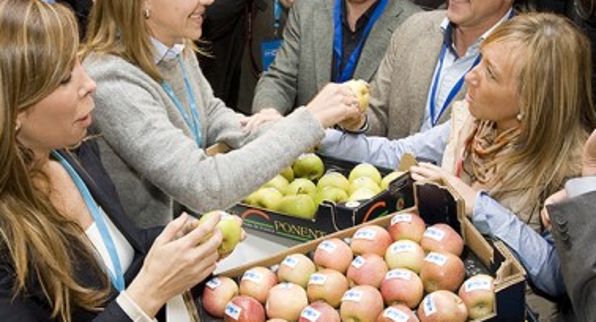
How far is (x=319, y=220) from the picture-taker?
2126mm

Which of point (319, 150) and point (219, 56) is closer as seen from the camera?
point (319, 150)

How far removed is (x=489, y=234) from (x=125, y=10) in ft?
4.21

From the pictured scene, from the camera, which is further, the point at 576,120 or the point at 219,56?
the point at 219,56

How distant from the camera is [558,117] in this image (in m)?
2.17

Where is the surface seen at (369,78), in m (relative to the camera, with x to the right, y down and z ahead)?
(0.31, -0.35, 3.14)

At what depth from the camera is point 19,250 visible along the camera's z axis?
165 cm

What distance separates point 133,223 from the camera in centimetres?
231

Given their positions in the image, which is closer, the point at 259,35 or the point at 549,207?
the point at 549,207

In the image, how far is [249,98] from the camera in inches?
157

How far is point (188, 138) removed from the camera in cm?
230

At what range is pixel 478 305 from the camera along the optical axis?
5.33 ft

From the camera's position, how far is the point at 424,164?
217 cm

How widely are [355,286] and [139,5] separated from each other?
3.78ft

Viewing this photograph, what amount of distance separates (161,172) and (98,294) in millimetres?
487

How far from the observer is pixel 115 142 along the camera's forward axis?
2.26 m

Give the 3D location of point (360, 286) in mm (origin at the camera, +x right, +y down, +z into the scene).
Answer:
(149, 299, 1745)

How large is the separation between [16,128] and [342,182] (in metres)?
1.00

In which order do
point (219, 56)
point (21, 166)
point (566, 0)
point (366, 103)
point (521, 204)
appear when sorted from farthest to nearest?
point (219, 56) > point (566, 0) > point (366, 103) > point (521, 204) > point (21, 166)

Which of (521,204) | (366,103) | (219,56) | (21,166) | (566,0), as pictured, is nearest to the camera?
(21,166)

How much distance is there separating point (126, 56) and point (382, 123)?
1079 millimetres

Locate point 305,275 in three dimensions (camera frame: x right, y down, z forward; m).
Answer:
(0.02, 0.29, 1.84)

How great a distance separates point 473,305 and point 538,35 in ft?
3.22
